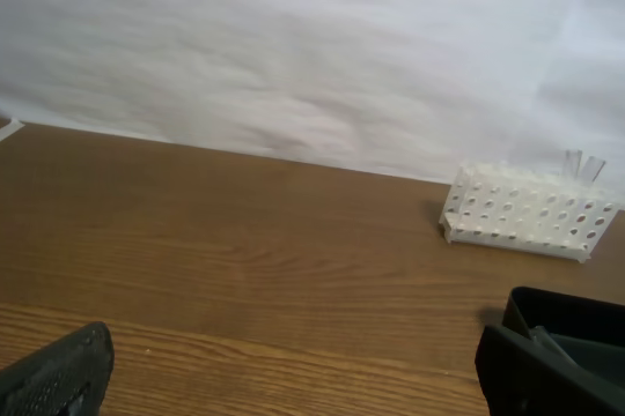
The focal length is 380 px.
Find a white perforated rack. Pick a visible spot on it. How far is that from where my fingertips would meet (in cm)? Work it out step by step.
Where the fingertips would meet: at (292, 347), depth ≈ 9.6 cm
White perforated rack: at (514, 208), depth ≈ 45.0 cm
Ahead = object depth - fingertip depth = 45.0 - 9.6 = 35.4 cm
Right of the fingertips ≈ 26.9 cm
Down from the fingertips ≈ -3.6 cm
Total distance = √(ahead² + right² + down²) = √(35.4² + 26.9² + (-3.6)²) = 44.6 cm
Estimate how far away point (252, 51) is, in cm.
56.1
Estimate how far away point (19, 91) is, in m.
0.634
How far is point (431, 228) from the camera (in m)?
0.500
